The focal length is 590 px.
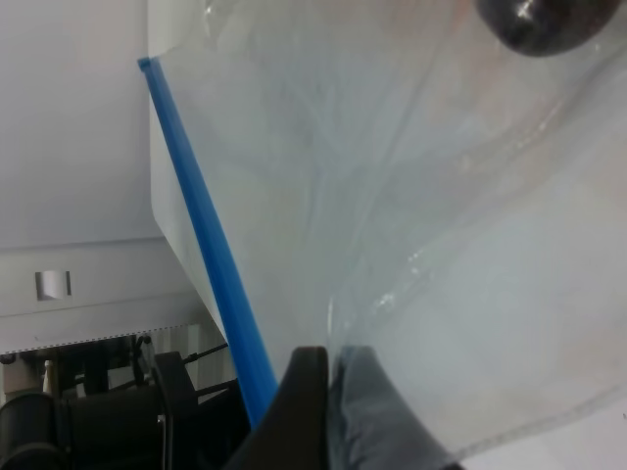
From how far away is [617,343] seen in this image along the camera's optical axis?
207 mm

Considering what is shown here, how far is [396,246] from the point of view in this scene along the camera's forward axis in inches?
12.29

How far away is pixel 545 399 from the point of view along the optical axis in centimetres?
22.9

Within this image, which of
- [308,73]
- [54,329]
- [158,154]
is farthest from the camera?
[54,329]

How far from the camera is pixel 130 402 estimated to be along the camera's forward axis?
61.5 centimetres

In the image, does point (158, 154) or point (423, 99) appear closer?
point (423, 99)

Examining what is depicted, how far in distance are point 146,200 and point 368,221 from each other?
0.715 metres

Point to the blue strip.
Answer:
(211, 255)

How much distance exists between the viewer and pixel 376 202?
331mm

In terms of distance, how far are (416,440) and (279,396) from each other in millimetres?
24

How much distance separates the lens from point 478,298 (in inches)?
10.33

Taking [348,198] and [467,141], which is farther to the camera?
[348,198]

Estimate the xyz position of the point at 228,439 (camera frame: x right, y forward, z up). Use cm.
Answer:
(-8.7, 62.3, -21.0)

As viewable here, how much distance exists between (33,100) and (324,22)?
2.032 ft

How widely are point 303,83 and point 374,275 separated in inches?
6.35

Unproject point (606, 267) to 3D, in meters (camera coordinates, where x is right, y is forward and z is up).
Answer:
(0.105, 0.212, -0.010)

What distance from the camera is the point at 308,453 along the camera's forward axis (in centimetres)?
8.0

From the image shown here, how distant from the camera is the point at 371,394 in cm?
9.5
